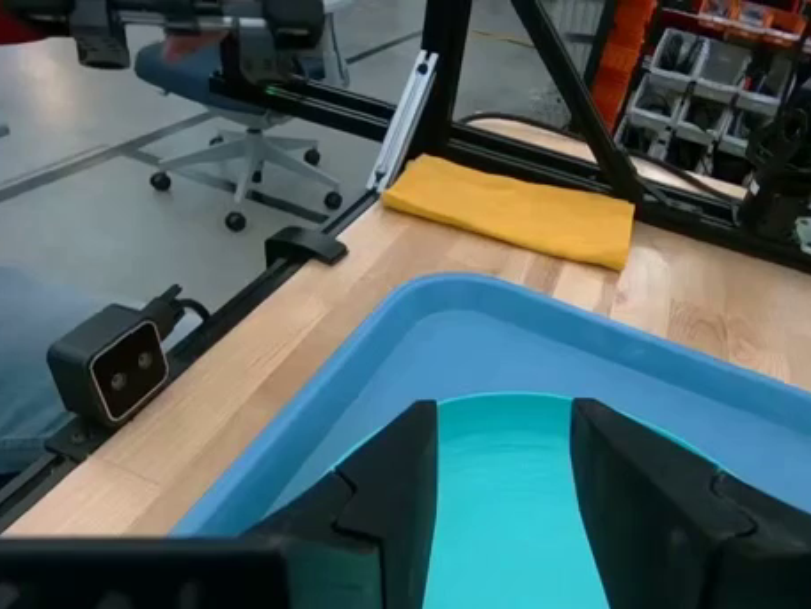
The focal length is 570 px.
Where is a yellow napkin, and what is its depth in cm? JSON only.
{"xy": [572, 224], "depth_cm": 54.3}
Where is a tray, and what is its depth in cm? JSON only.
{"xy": [465, 336], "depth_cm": 40.3}
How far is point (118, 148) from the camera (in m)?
2.290
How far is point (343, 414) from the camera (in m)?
0.332
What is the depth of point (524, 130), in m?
0.712
